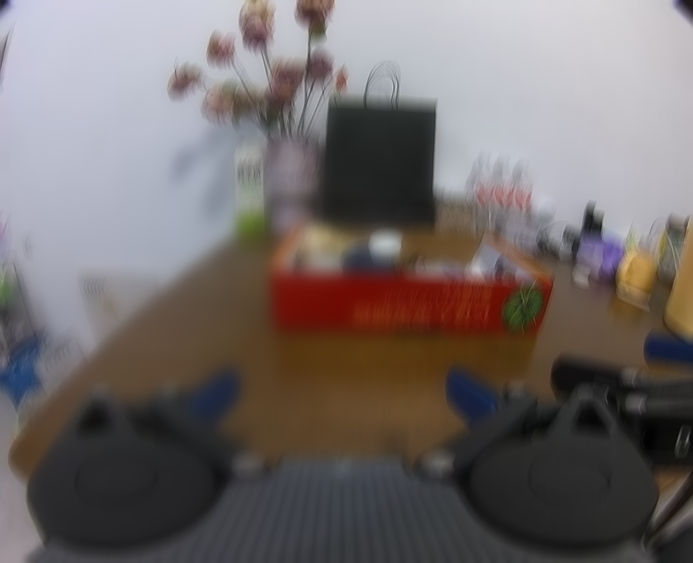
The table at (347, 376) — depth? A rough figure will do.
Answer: 29cm
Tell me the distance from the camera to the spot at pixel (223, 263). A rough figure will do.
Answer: 57cm
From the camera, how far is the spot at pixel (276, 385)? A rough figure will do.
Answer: 28cm
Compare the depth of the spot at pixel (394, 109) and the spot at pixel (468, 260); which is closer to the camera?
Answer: the spot at pixel (468, 260)
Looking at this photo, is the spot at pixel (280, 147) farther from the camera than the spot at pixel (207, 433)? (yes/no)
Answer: yes
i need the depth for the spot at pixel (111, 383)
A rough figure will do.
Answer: 25cm
